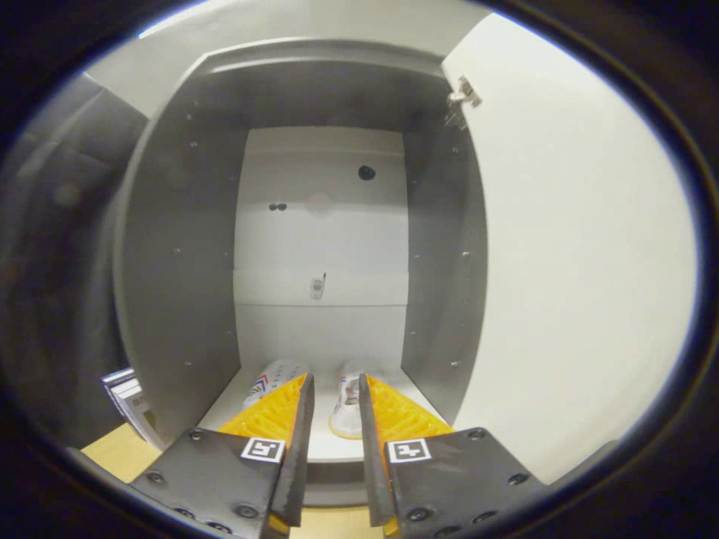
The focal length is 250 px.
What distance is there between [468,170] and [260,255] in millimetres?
378

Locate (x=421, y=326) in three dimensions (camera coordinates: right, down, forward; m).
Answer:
(0.106, 0.110, 0.397)

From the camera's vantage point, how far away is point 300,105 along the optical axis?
33.9cm

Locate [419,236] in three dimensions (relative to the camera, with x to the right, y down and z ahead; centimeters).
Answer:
(10.5, -6.8, 42.1)

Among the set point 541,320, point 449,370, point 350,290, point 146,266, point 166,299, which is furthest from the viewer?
point 350,290

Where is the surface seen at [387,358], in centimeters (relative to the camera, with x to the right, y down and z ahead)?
(6.0, 20.8, 47.2)

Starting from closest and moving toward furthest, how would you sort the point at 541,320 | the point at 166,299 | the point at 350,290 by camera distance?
the point at 541,320 < the point at 166,299 < the point at 350,290

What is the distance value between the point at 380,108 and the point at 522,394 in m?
0.51

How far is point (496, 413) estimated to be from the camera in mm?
163

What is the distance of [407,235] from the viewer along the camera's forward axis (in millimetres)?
477

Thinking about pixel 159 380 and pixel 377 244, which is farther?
pixel 377 244

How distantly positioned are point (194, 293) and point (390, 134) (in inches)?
20.82

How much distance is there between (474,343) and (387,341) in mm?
256

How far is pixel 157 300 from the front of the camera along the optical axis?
18.8cm

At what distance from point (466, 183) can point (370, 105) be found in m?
0.26

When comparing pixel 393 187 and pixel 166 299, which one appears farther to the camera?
pixel 393 187

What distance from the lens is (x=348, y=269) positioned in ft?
1.51

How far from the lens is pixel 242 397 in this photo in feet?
1.02

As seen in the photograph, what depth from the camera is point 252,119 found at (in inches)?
14.68

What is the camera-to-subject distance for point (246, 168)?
422 mm

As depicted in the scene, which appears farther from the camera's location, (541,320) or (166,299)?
(166,299)

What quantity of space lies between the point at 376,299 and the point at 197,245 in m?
0.33

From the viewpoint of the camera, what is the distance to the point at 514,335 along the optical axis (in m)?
0.17
